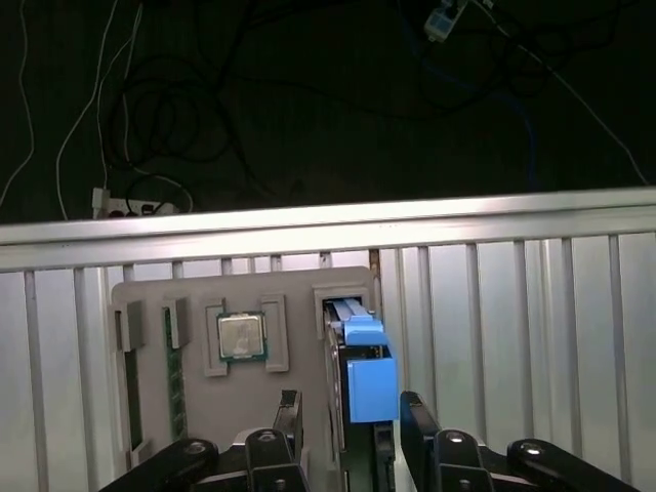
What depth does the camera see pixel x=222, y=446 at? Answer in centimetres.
32.0

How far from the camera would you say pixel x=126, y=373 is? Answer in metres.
0.304

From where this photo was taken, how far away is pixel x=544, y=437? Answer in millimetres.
334

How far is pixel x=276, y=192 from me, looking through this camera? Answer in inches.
45.8

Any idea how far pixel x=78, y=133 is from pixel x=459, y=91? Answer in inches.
43.9

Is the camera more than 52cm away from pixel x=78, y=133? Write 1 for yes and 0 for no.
1

